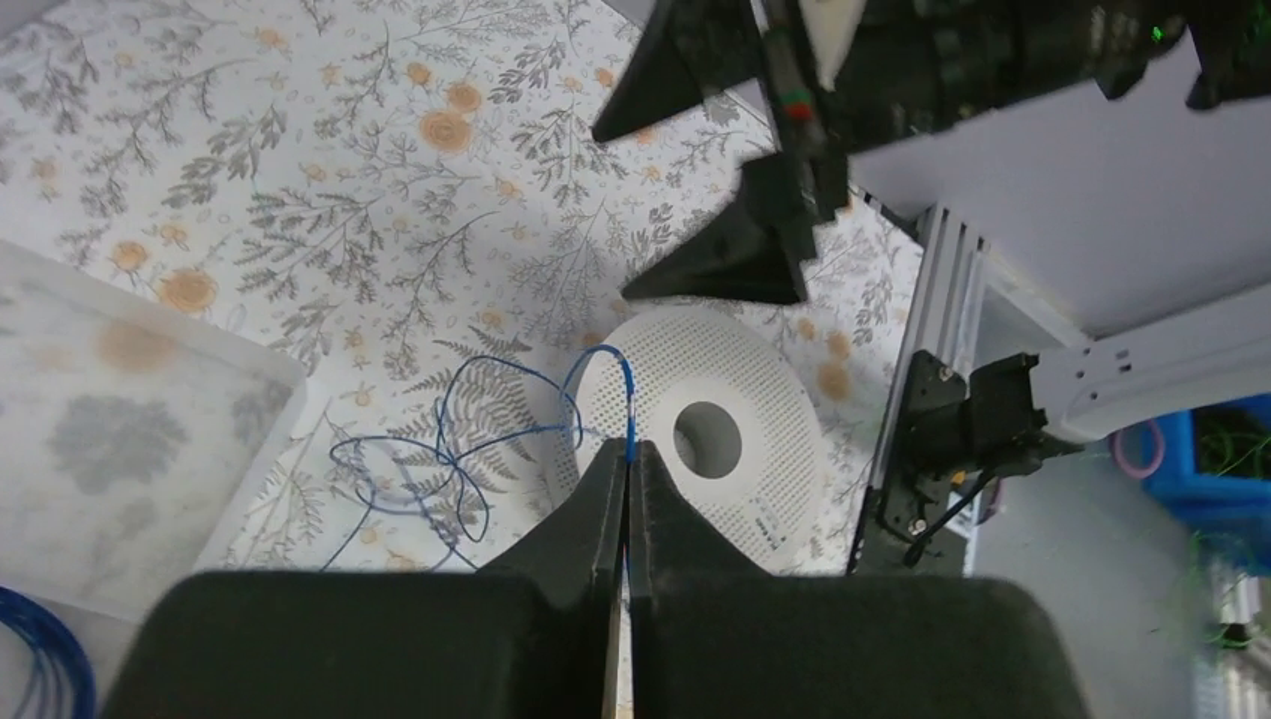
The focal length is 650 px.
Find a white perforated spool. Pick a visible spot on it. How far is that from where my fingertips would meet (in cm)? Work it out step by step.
Where the fingertips would meet: at (629, 447), depth ≈ 14.9 cm
White perforated spool: at (699, 358), depth ≈ 46.9 cm
Forward = object depth − fingertip depth = 46.9 − 14.9 = 32.0 cm
Right of the fingertips ≈ 4.6 cm
Down from the fingertips ≈ -2.4 cm
Total distance = √(forward² + right² + down²) = √(32.0² + 4.6² + (-2.4)²) = 32.4 cm
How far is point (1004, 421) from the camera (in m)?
0.504
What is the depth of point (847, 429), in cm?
59.8
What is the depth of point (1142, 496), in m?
0.758
